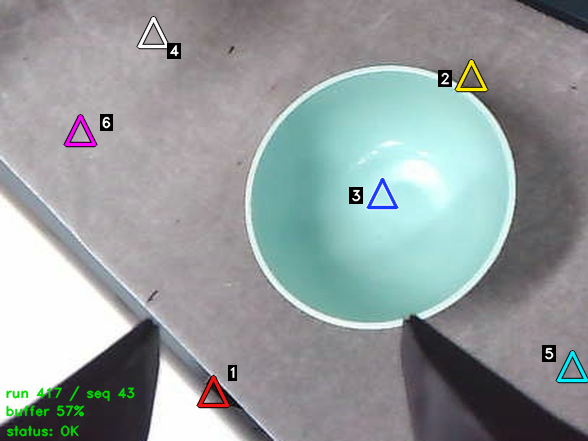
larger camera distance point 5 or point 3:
point 3
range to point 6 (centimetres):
42.8
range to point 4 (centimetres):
42.8
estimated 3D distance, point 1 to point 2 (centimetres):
21.7
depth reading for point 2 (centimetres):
34.1
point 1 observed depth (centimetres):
35.5
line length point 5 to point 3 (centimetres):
11.7
